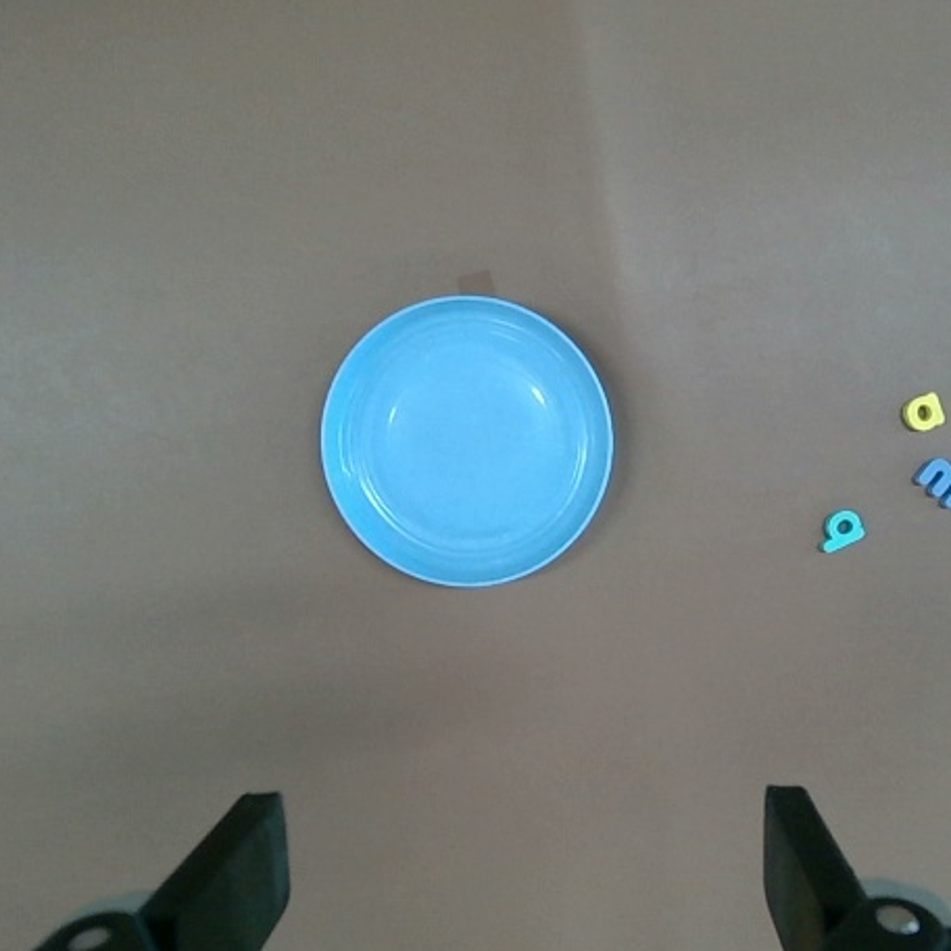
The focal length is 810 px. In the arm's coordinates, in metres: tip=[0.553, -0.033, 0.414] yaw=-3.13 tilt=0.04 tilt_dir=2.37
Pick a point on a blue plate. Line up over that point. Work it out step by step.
Blue plate: pixel (470, 443)
Where the gripper would land: (550, 520)
Gap right in the picture ≈ -0.055 m
Gap up in the picture ≈ 0.057 m
Picture right, in the arm's axes = (cos(yaw), sin(yaw)) = (cos(-3.13), sin(-3.13)) = (-1.000, -0.012)
Picture up, in the arm's axes = (-sin(yaw), cos(yaw)) = (0.012, -1.000)
Move = gap right × picture right + gap up × picture up = -0.055 × (-1.000, -0.012) + 0.057 × (0.012, -1.000) = (0.056, -0.056) m
Goal = tip + move = (0.553, -0.033) + (0.056, -0.056) = (0.609, -0.089) m
Distance to move = √(0.056² + (-0.056)²) = 0.079 m
Lined up already (within 0.02 m)? 0.079 ≥ 0.02, so no
